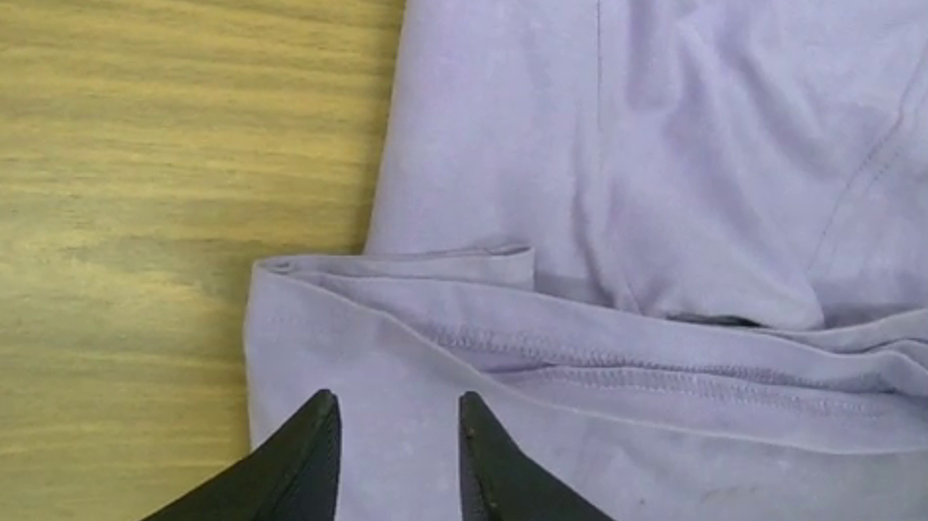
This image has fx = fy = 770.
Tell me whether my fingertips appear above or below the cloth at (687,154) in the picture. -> Below
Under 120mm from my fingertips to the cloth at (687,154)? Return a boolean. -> False
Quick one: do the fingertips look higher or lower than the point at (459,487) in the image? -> Higher
